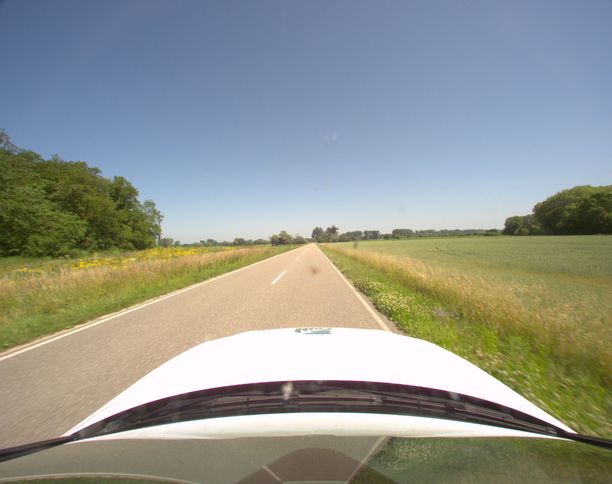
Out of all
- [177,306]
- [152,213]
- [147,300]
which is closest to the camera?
[177,306]

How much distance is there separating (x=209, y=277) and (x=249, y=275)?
1.77 metres

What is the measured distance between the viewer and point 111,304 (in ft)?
19.8

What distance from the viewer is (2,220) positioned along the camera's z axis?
1125 inches

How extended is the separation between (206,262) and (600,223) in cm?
11583

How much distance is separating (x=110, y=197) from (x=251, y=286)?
5505 centimetres

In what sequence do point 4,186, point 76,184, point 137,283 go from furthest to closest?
1. point 76,184
2. point 4,186
3. point 137,283

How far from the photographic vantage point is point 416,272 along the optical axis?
282 inches

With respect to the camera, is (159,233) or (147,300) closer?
(147,300)

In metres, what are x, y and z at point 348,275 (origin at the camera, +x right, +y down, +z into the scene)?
(1.66, 1.50, 9.86)

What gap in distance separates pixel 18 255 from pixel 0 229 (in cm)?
636

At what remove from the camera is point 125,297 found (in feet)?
21.9

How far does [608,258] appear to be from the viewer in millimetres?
16235

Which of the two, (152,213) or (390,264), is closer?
(390,264)

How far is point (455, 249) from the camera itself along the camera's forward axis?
31491 millimetres

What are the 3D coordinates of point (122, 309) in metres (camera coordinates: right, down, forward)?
(-4.58, 1.66, 5.57)

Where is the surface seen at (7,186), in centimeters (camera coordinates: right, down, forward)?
(-3859, -680, 2922)

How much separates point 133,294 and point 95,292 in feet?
8.79

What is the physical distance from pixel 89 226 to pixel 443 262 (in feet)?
203

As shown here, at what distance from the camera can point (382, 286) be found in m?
6.91

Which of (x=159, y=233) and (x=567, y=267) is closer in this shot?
(x=567, y=267)

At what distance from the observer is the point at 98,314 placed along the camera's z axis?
5054mm

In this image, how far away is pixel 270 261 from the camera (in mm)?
19528
